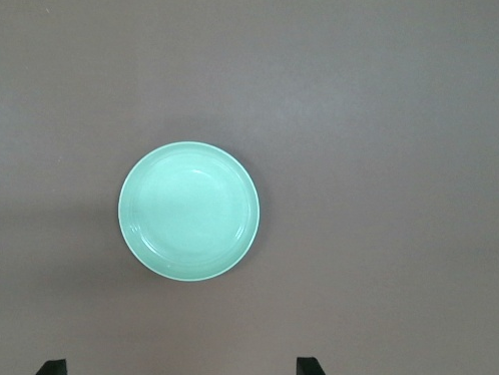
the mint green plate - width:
0.198 meters
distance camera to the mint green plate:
0.565 meters
